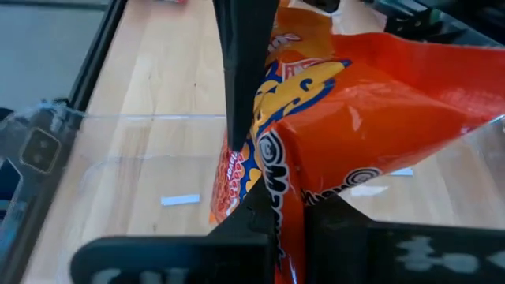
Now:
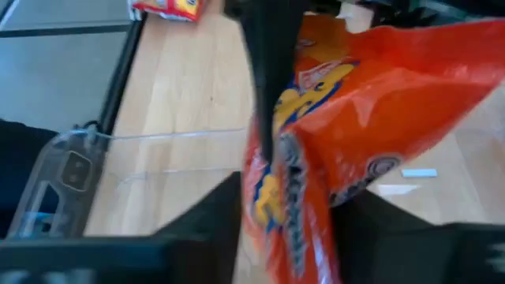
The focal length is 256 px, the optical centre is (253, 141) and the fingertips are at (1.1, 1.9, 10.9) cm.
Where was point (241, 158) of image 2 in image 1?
[220, 150]
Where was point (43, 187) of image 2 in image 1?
[0, 165]
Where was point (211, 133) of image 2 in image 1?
[193, 119]
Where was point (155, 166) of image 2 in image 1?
[131, 151]
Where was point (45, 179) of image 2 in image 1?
[3, 156]
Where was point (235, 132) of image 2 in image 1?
[221, 118]
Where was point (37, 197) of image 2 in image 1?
out of view
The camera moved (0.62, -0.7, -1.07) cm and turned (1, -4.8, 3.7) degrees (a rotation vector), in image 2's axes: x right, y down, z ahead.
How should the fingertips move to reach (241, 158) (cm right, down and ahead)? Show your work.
In image 1: (220, 150)
Lens distortion: small
Without the rotation = (220, 150) rotated by (-1, 4.8, -3.7) degrees = (242, 156)
Parallax in y = 156 - 158 = -2 px, too small to triangulate
Estimated depth ≈ 33.5 cm
Right of the camera = (x - centre x) × depth / focal length = (241 - 253) × 33.5 / 256 = -1.6 cm
Down from the camera = (y - centre y) × depth / focal length = (158 - 141) × 33.5 / 256 = 2.2 cm
From the fingertips = (right, down, depth) - fingertips = (-1.6, 2.2, 33.5) - (1.1, 1.9, 10.9) = (-2.7, 0.3, 22.6) cm
Between the fingers? no
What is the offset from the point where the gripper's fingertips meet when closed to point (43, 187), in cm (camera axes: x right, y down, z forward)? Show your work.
In image 1: (0, 165)
Lens distortion: small
Without the rotation = (0, 165) rotated by (-1, 4.8, -3.7) degrees = (41, 182)
Parallax in y = 182 - 187 = -5 px, too small to triangulate
Estimated depth ≈ 25.4 cm
Right of the camera ≈ -21.1 cm
Down from the camera ≈ 4.6 cm
From the fingertips = (right, down, depth) - fingertips = (-21.1, 4.6, 25.4) - (1.1, 1.9, 10.9) = (-22.2, 2.7, 14.5) cm
Between the fingers? no
